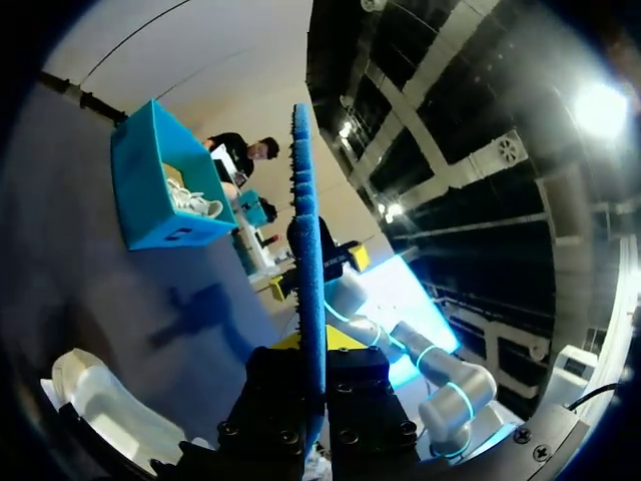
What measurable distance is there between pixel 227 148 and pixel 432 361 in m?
1.908

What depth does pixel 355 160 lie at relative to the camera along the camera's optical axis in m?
6.605

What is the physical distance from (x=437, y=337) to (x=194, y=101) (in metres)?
3.041

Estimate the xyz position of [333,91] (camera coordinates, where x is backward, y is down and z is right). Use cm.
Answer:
(-500.5, -449.8, 42.5)

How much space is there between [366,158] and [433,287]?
4.544 metres

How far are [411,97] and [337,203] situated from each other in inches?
134.11

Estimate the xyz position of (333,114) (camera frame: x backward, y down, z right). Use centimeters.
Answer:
(-578.9, -413.8, 46.0)

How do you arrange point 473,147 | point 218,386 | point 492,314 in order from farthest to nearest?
1. point 492,314
2. point 473,147
3. point 218,386

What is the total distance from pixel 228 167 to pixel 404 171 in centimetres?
475.3

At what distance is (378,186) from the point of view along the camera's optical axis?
20.843 ft

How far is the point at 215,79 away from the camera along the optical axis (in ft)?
4.353

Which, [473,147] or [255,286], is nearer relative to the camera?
[255,286]

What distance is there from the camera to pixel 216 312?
52.6 centimetres

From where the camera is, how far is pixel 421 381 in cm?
198.7

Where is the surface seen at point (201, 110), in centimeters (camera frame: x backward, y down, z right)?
(-162.0, -139.7, -120.8)

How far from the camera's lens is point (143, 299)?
27.5cm

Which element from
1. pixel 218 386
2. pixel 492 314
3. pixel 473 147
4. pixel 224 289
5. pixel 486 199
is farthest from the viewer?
pixel 492 314

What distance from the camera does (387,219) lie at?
6.687 meters

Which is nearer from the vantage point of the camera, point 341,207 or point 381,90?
point 341,207

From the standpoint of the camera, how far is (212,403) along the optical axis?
296 millimetres

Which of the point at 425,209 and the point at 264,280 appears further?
the point at 425,209

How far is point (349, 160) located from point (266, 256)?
6.004m

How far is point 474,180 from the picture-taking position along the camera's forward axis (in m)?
3.312
